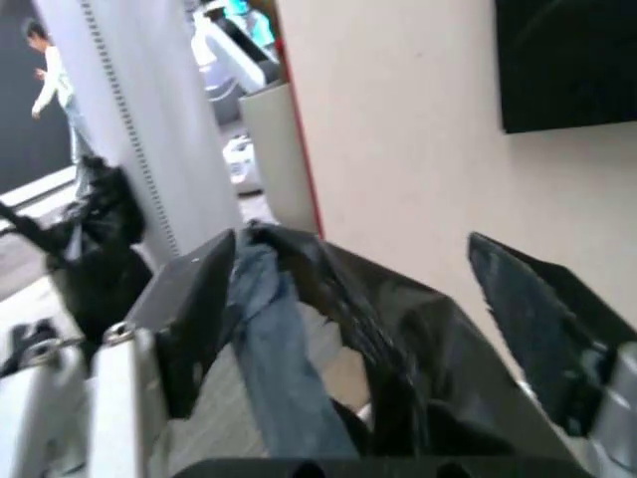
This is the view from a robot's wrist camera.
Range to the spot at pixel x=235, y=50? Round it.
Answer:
Estimated at 2.02 m.
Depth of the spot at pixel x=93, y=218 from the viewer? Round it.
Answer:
About 1.07 m.
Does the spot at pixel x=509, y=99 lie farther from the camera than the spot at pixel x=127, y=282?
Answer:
no
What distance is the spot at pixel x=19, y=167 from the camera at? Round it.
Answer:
About 4.34 m from the camera.
